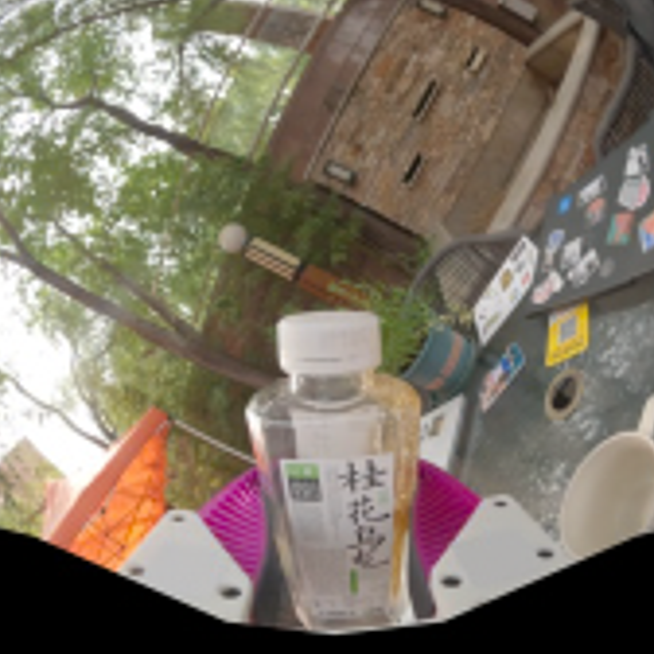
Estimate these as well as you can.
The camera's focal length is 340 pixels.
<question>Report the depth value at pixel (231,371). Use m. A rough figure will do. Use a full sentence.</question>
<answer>The z-distance from the camera to pixel (231,371) is 3.4 m.</answer>
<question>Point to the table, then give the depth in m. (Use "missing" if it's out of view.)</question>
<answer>(523,391), 0.4 m</answer>
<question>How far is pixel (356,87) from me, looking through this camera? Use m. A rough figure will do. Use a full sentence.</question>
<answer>The distance between the lens and pixel (356,87) is 2.8 m.</answer>
